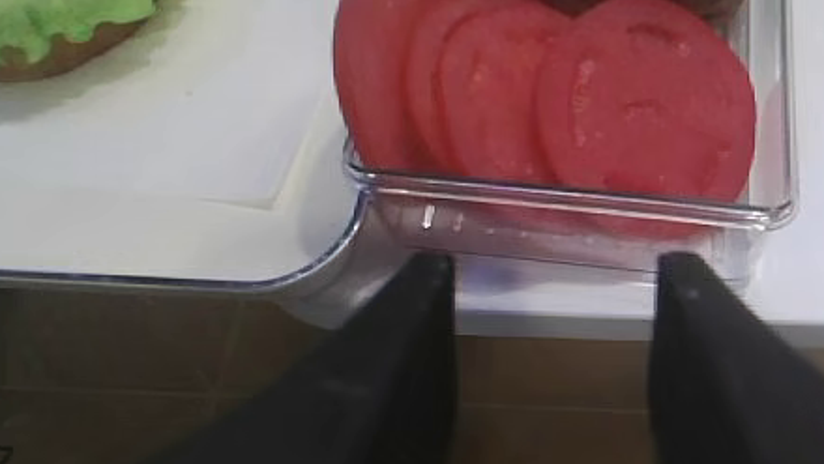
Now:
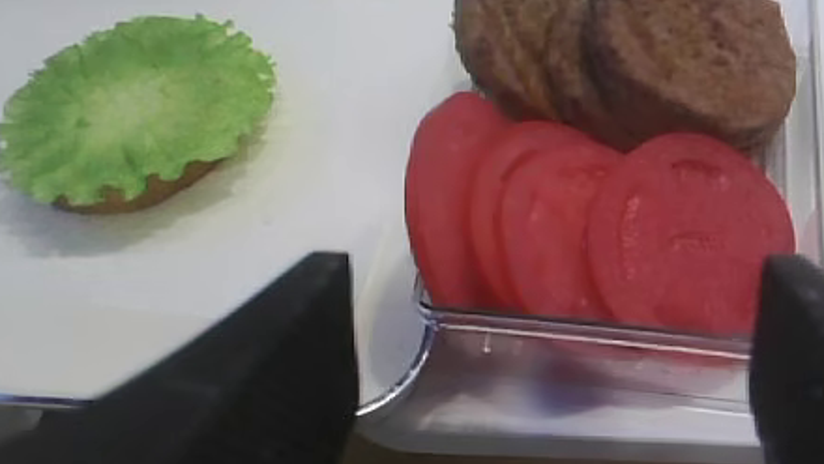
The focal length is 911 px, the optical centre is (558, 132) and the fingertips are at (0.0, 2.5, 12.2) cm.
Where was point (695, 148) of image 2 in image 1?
[653, 13]
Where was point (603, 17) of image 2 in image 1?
out of view
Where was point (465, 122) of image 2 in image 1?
out of view
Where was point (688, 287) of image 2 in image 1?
[642, 155]
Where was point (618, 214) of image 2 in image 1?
[569, 79]
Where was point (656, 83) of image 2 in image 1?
out of view
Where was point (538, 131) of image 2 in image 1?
out of view
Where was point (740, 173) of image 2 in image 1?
[701, 40]
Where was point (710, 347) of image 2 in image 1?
[666, 212]
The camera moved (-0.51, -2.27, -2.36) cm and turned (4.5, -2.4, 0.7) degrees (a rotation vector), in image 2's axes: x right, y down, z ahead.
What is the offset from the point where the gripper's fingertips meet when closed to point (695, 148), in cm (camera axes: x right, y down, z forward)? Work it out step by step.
In image 1: (653, 13)
Lens distortion: small
With the camera's turn undone = (653, 13) rotated by (-4.5, 2.4, -0.7) degrees = (690, 83)
Parallax in y = 83 - 148 = -65 px
Pixels from centre = 83 - 132 = -49 px
Depth = (focal length × move down - pixels from centre × move ahead) / parallax = (911 × (-2.27) - (-49) × (-2.36)) / (-65) = (-2067.97 - 115.64) / (-65) = -2183.61 / (-65) = 33.6 cm
Right of the camera = (x - centre x) × depth / focal length = (695 - 558) × 33.6 / 911 = 5.1 cm
Down from the camera = (y - centre y) × depth / focal length = (148 - 132) × 33.6 / 911 = 0.6 cm
From the fingertips = (right, down, depth) - fingertips = (5.1, 0.6, 33.6) - (0.0, 2.5, 12.2) = (5.1, -1.9, 21.4) cm
Between the fingers? no
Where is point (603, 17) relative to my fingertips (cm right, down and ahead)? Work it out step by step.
In image 1: out of view, so can't triangulate
Estimated depth ≈ 34.0 cm
Right of the camera = (x - centre x) × depth / focal length = (603 - 558) × 34.0 / 911 = 1.7 cm
Down from the camera = (y - centre y) × depth / focal length = (17 - 132) × 34.0 / 911 = -4.3 cm
From the fingertips = (right, down, depth) - fingertips = (1.7, -4.3, 34.0) - (0.0, 2.5, 12.2) = (1.7, -6.8, 21.8) cm
Between the fingers? no
